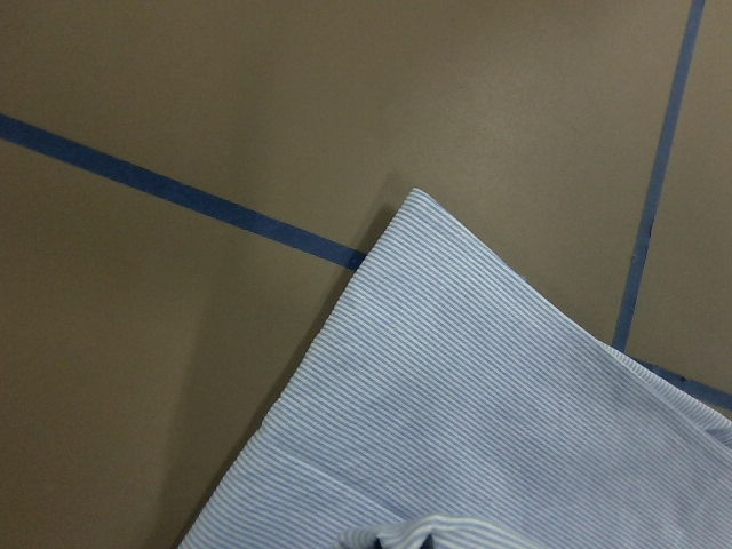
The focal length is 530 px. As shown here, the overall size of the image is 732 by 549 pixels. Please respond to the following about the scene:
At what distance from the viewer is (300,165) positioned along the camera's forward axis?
258mm

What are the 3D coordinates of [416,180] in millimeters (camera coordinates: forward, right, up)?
(276, 26, 51)

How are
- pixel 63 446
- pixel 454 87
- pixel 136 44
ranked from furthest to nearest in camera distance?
pixel 454 87 > pixel 136 44 > pixel 63 446

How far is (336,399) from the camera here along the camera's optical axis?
24.1 centimetres

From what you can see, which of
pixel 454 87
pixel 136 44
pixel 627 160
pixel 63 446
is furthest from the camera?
pixel 627 160

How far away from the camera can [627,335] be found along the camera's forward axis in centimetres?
30.9

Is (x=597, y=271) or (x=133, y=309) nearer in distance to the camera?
(x=133, y=309)

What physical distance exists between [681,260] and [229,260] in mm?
270

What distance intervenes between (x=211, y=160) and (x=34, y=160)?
7.1 centimetres

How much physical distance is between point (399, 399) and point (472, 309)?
0.057 metres

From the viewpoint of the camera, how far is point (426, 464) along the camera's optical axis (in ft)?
0.821

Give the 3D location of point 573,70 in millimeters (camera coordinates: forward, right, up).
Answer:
(309, 121, 121)

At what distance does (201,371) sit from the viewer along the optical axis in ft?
0.779

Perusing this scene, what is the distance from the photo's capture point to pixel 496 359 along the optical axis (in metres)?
0.267

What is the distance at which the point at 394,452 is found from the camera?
0.247 metres

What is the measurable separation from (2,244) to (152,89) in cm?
9.1

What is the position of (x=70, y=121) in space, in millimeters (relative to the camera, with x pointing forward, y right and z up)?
(228, -127, 67)

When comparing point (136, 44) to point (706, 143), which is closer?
point (136, 44)

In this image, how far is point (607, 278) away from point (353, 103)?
0.576 ft

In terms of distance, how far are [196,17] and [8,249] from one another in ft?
0.433

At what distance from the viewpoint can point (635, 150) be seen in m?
0.321

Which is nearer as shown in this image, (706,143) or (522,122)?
(522,122)

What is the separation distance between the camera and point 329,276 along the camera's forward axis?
257mm
